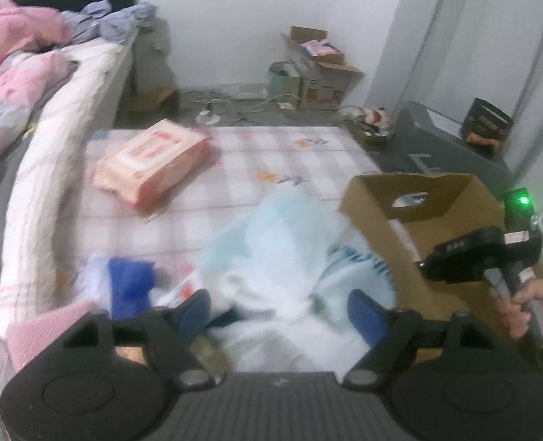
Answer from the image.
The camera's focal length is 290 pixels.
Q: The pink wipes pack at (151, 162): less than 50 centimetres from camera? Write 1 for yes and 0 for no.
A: 1
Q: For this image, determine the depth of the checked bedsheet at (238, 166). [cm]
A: 49.9 centimetres.
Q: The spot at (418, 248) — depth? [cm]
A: 42.6 centimetres.
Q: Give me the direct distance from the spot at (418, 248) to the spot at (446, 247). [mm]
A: 174 millimetres.
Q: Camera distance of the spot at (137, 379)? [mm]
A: 54 millimetres.
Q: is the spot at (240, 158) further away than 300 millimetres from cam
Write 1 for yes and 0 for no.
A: 1
